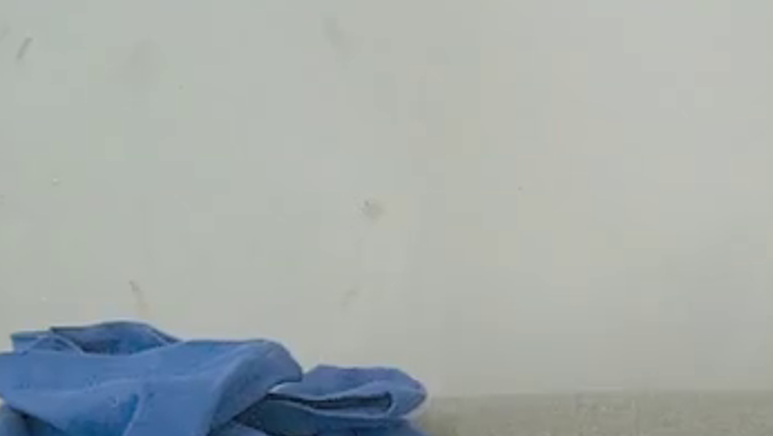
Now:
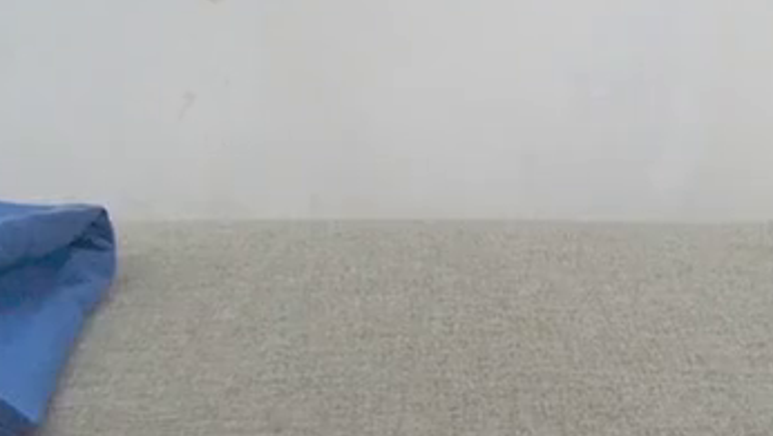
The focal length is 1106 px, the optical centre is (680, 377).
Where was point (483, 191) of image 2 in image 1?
[589, 365]
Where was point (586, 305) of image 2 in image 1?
out of view
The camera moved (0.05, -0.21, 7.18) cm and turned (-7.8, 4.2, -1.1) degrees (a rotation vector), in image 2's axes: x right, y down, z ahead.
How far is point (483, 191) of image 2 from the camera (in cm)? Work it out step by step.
Match in image 1: (589, 365)
Lens distortion: small
With the camera's turn undone = (589, 365) rotated by (7.8, -4.2, 1.1) degrees = (507, 210)
Parallax in x = 507 - 483 = 24 px
Pixels from centre = 507 - 680 = -173 px
Depth = (focal length * move right - pixels from centre * move ahead) / parallax = (1106 * 0.05 - (-173) * 7.18) / 24 = (55.3 - (-1242.14)) / 24 = 1297.44 / 24 = 54.1 cm
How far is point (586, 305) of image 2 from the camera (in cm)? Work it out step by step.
Match in image 1: out of view, so can't triangulate
Estimated depth ~ 34.7 cm
